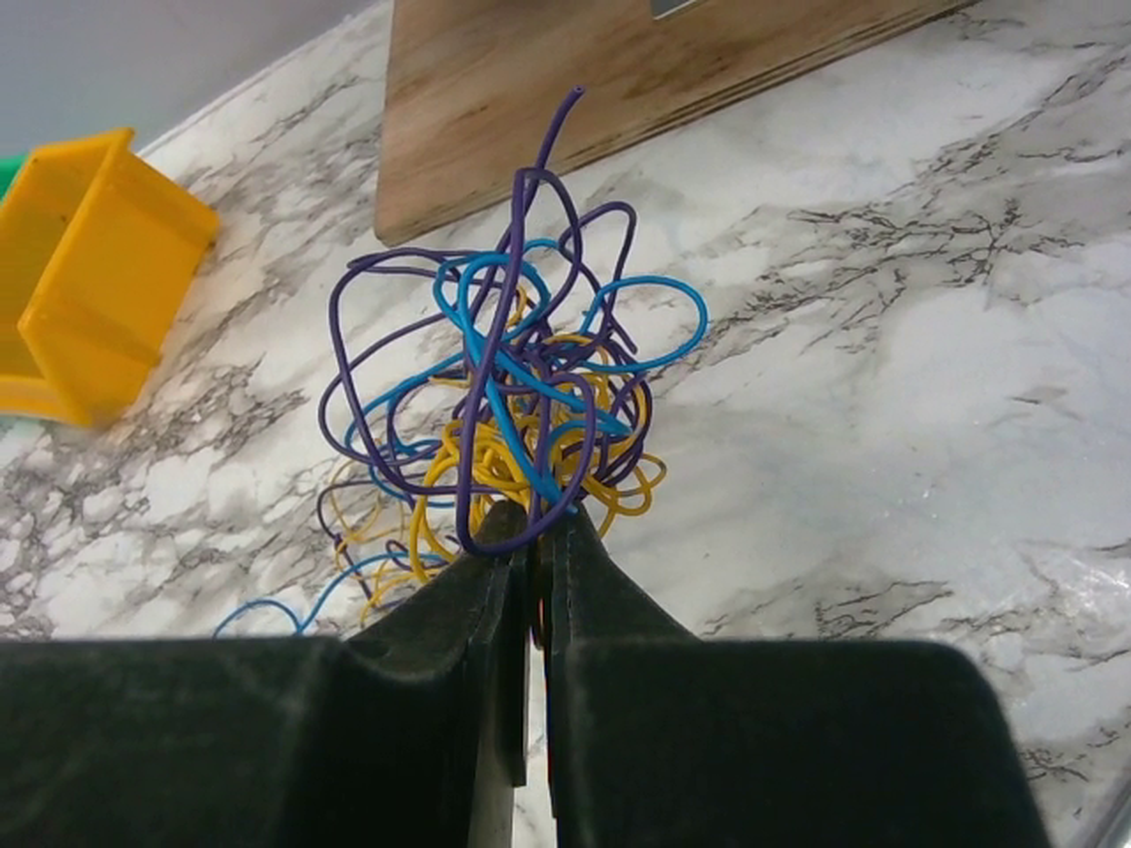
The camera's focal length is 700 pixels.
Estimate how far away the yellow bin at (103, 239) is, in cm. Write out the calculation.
Actual span ≈ 17.7 cm
Edges: (21, 412), (136, 157)
Apparent span = √((136 − 21)² + (412 − 157)²) = 280 px
Depth = focal length × actual span ÷ apparent span = 700 × 17.7 ÷ 280 = 44.2 cm
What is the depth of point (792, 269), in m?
0.269
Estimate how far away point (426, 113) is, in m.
0.398
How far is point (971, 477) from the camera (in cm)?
21.3
